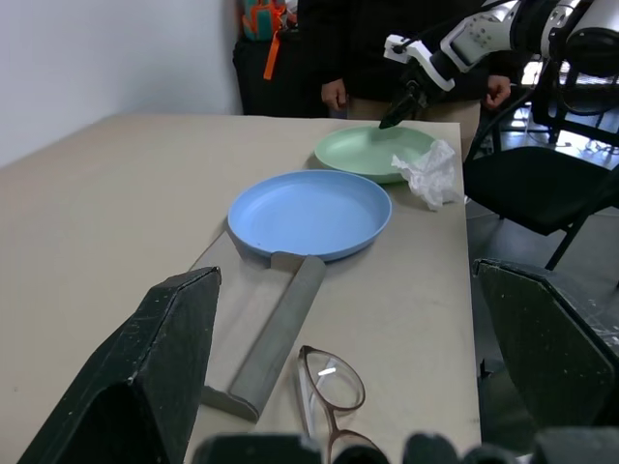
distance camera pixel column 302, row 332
31.2 centimeters.
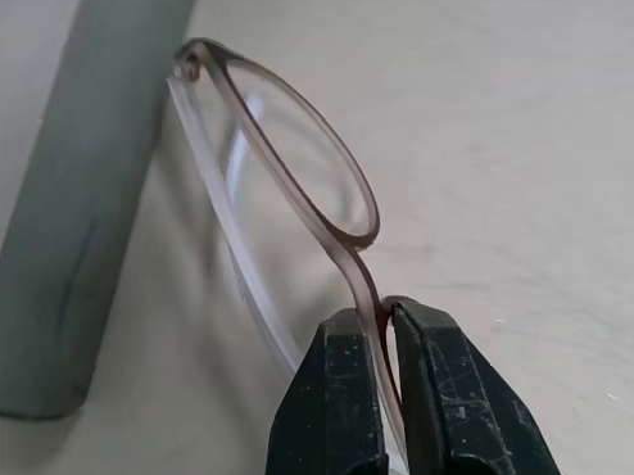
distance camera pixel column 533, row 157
13.9 centimeters.
